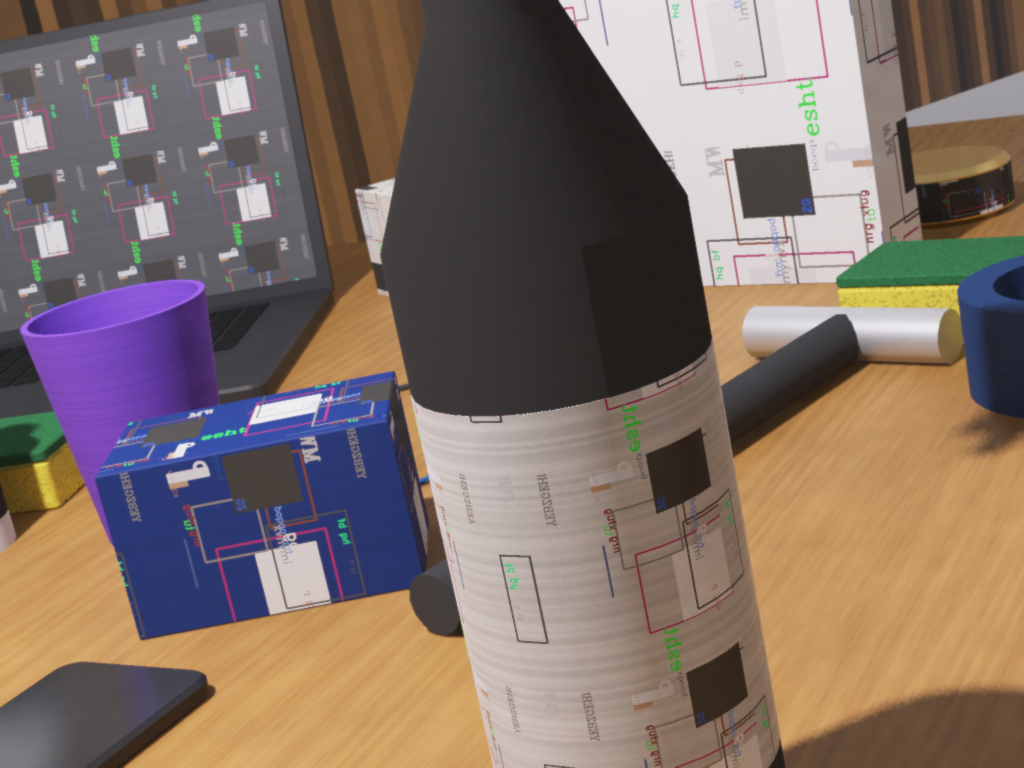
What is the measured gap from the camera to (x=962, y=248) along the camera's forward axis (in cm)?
91.6

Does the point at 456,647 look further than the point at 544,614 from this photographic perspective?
Yes

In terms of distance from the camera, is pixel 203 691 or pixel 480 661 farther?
pixel 203 691

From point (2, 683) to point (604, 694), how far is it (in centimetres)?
36.3

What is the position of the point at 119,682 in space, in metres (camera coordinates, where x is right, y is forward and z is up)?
(-0.147, 0.662, -0.112)

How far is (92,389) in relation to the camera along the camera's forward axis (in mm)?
792

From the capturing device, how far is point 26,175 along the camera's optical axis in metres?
1.255

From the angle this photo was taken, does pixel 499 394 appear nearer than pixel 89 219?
Yes

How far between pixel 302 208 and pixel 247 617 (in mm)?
563

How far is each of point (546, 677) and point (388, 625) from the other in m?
0.265

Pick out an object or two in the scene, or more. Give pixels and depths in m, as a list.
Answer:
- box [265, 506]: 0.703 m

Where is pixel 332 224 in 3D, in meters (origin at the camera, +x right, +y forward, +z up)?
(-0.454, 4.467, 0.404)

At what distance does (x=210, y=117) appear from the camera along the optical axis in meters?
1.234

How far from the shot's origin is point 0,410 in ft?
3.560

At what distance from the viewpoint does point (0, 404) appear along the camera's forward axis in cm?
110.0

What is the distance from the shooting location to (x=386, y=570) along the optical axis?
0.712 meters

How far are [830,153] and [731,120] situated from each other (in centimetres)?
6.4

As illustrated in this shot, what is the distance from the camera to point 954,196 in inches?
43.15
